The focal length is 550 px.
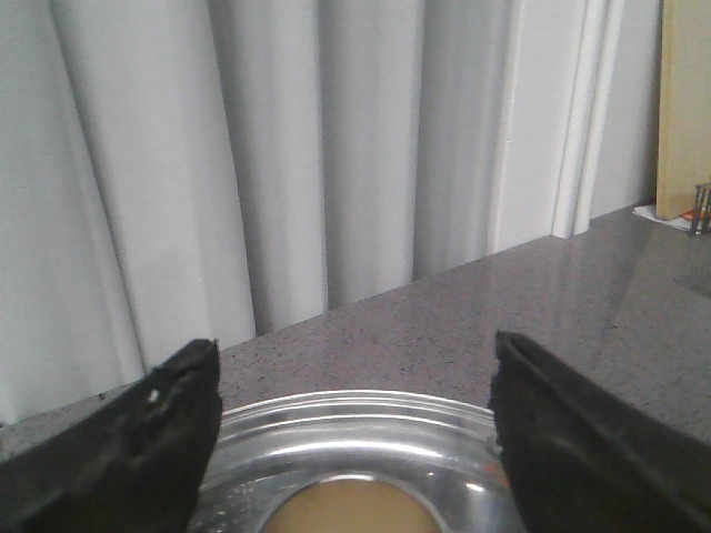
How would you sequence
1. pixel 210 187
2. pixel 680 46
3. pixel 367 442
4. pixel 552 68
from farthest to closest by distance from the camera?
pixel 680 46 > pixel 552 68 > pixel 210 187 > pixel 367 442

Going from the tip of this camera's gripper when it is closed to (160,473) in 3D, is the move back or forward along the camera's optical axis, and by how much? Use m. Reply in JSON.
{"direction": "back", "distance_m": 0.035}

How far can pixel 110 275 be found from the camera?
448mm

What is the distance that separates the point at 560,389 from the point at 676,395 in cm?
44.3

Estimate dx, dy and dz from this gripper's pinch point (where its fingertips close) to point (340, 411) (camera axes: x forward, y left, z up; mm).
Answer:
(134, 7, -43)

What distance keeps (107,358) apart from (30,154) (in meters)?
0.182

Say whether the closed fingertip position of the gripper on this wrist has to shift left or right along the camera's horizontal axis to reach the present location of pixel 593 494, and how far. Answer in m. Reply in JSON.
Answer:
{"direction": "right", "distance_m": 0.032}

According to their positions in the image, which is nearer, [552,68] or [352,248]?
[352,248]

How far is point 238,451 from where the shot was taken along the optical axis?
23.5 centimetres

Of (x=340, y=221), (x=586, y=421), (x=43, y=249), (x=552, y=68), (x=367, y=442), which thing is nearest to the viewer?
(x=586, y=421)

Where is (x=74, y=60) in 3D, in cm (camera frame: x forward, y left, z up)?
(40.0, 20.3, 13.3)

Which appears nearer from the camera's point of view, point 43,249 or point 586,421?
point 586,421

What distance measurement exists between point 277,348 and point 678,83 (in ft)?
2.162

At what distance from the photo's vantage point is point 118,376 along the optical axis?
47.8cm

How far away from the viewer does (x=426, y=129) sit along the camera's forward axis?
0.626 metres

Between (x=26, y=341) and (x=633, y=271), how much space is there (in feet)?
2.113

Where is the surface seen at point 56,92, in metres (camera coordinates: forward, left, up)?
(0.386, 0.209, 0.106)

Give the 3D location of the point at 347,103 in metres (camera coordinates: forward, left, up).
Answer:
(0.566, 0.009, 0.145)

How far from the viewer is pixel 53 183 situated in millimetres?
398

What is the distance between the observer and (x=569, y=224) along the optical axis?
2.557 ft

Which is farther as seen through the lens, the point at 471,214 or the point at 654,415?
the point at 471,214

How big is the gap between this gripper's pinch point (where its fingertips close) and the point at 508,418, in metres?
0.032

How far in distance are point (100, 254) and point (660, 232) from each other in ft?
2.410

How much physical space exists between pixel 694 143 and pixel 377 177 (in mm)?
533

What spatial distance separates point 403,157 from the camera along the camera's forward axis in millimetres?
602

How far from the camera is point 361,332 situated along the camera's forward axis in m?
0.542

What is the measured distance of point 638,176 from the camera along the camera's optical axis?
35.15 inches
